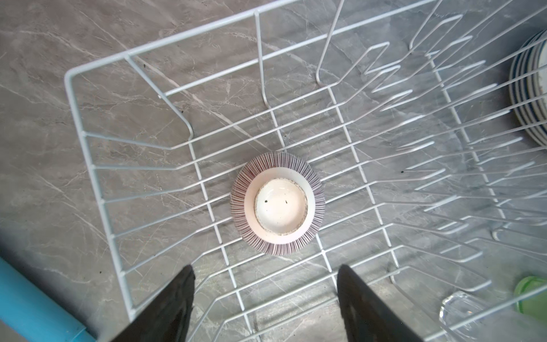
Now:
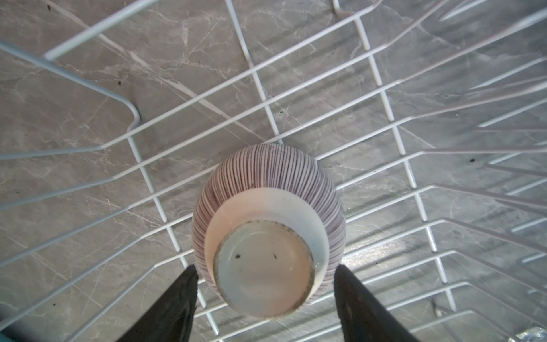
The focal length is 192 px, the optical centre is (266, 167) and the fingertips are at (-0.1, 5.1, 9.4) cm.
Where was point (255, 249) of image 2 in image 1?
[275, 198]
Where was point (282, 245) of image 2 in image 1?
[290, 195]
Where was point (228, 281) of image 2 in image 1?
[261, 213]
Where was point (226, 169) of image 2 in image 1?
[257, 159]
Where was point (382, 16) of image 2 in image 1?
[343, 87]
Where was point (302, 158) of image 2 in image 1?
[299, 159]
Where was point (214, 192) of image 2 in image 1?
[251, 170]
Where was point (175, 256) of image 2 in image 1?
[210, 225]
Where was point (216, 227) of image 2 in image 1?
[256, 183]
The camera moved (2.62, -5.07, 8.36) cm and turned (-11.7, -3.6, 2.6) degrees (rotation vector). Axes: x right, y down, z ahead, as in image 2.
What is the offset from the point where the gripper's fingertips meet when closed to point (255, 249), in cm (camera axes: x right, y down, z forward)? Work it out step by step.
Match in image 1: (275, 198)
Lens distortion: small
Without the rotation = (275, 198) rotated by (11.7, 3.6, -2.6) degrees = (288, 158)
Disparity in y = 158 - 249 = -91 px
Pixels from centre = 158 - 167 = -9 px
Depth = (focal length * move down - pixels from centre * move ahead) / disparity = (192 * (-5.07) - (-9) * 8.36) / (-91) = (-973.44 - (-75.24)) / (-91) = -898.2 / (-91) = 9.9 cm
Right of the camera ≈ -0.6 cm
Down from the camera ≈ 4.0 cm
From the fingertips = (right, down, depth) - fingertips = (-0.6, 4.0, 9.9) - (-0.1, 5.1, 9.4) = (-0.5, -1.1, 0.5) cm
Between the fingers? maybe
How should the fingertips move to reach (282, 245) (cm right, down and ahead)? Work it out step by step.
Match in image 1: (290, 195)
Lens distortion: small
Without the rotation = (290, 195) rotated by (11.7, 3.6, -2.6) degrees = (303, 154)
Disparity in y = 154 - 245 = -91 px
Pixels from centre = 154 - 167 = -13 px
Depth = (focal length * move down - pixels from centre * move ahead) / disparity = (192 * (-5.07) - (-13) * 8.36) / (-91) = (-973.44 - (-108.68)) / (-91) = -864.76 / (-91) = 9.5 cm
Right of the camera ≈ 0.8 cm
Down from the camera ≈ 3.6 cm
From the fingertips = (right, down, depth) - fingertips = (0.8, 3.6, 9.5) - (-0.1, 5.1, 9.4) = (0.9, -1.5, 0.1) cm
Between the fingers? maybe
